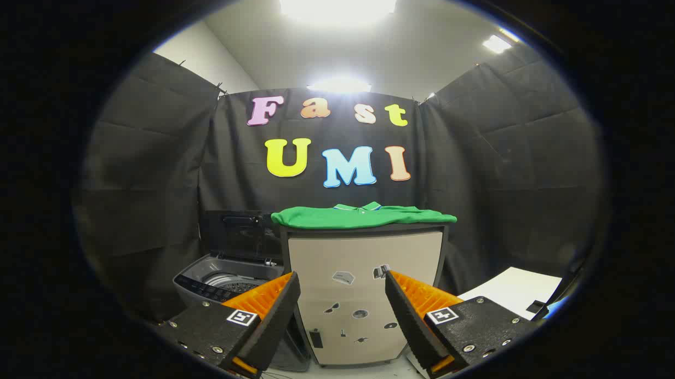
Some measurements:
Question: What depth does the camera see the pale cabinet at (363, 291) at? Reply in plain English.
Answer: The depth of the pale cabinet at (363, 291) is 14.3 in.

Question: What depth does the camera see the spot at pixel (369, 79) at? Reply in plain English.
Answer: The depth of the spot at pixel (369, 79) is 100.5 in.

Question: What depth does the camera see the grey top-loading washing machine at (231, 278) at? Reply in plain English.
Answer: The depth of the grey top-loading washing machine at (231, 278) is 22.6 in.

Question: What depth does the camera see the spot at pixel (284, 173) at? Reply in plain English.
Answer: The depth of the spot at pixel (284, 173) is 46.5 in.

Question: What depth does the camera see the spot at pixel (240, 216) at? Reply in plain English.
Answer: The depth of the spot at pixel (240, 216) is 23.9 in.

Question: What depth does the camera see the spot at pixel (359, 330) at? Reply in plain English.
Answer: The depth of the spot at pixel (359, 330) is 14.7 in.

